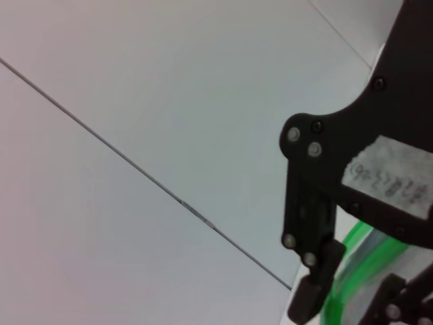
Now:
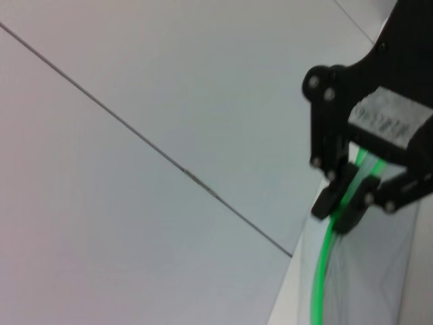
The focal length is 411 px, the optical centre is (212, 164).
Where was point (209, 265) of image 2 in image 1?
[206, 300]
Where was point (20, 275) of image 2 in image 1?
[9, 316]
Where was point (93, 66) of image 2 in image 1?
[88, 95]
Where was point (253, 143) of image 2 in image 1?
[251, 172]
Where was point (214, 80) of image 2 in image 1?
[211, 108]
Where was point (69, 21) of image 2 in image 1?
[64, 51]
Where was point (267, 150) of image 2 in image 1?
[265, 179]
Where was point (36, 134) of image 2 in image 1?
[28, 167]
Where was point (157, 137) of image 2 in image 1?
[153, 167]
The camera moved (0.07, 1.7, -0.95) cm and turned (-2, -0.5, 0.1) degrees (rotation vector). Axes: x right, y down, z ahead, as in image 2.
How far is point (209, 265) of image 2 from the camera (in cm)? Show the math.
In image 1: (206, 300)
Lens distortion: small
With the camera's turn undone = (206, 300) rotated by (2, 0.5, -0.1) degrees = (210, 284)
Shift in y = 284 - 265 = 19 px
Pixels from centre = 284 - 164 = 120 px
Depth = (focal length * move down - pixels from centre * move ahead) / shift = (411 * 1.7 - 120 * (-0.95)) / 19 = (698.7 - (-114)) / 19 = 812.7 / 19 = 42.8 cm
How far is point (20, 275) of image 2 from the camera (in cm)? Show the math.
In image 1: (9, 316)
Lens distortion: small
With the camera's turn undone = (9, 316) rotated by (2, 0.5, -0.1) degrees = (16, 300)
Shift in y = 300 - 275 = 25 px
Pixels from centre = 300 - 164 = 136 px
Depth = (focal length * move down - pixels from centre * move ahead) / shift = (411 * 1.7 - 136 * (-0.95)) / 25 = (698.7 - (-129.2)) / 25 = 827.9 / 25 = 33.1 cm
